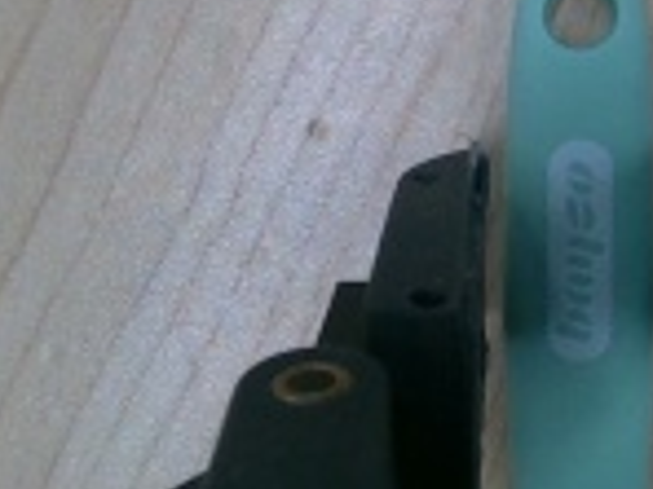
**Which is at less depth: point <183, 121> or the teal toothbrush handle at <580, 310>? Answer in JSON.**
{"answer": "teal toothbrush handle at <580, 310>"}

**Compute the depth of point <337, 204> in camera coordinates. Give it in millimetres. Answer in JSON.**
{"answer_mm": 117}

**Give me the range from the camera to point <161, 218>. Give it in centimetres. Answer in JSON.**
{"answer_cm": 12.2}

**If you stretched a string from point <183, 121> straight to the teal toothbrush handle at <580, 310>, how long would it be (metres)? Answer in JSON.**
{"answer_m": 0.053}

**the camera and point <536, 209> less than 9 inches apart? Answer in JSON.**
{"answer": true}

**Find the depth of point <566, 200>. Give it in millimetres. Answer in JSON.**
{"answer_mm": 104}

